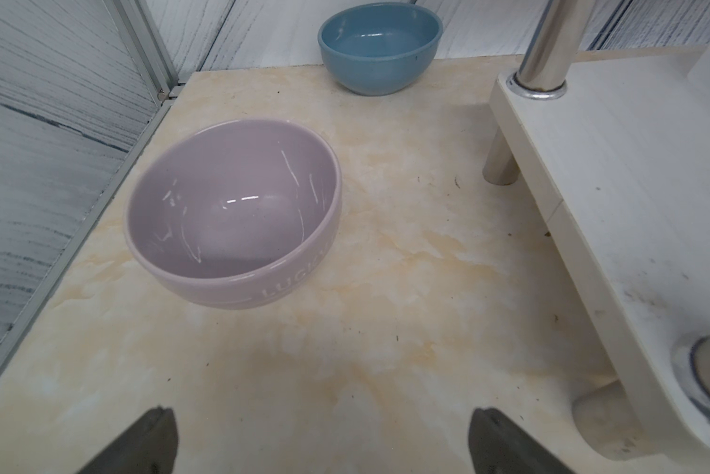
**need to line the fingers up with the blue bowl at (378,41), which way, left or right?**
Right

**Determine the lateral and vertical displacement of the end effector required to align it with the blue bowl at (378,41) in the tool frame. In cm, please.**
Right: 7.3 centimeters, up: 11.0 centimeters

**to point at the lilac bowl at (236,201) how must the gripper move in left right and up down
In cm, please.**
Left: 5.0 centimeters, up: 1.2 centimeters

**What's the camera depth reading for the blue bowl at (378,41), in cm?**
~34.5 centimeters

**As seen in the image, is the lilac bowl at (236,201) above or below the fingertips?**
Above

